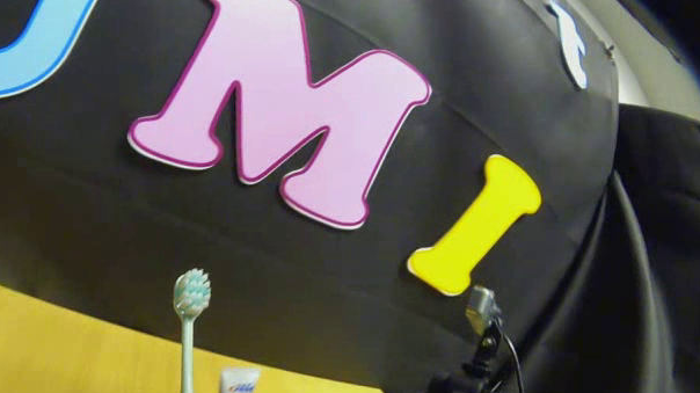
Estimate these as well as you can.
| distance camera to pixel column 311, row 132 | 19.6 in. |
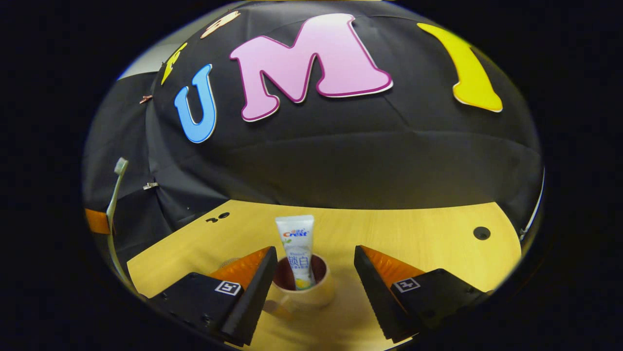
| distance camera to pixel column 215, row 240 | 15.6 in. |
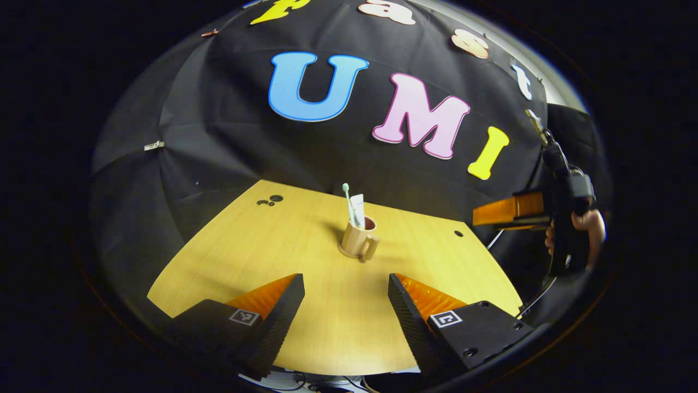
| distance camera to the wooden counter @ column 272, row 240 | 17.7 in. |
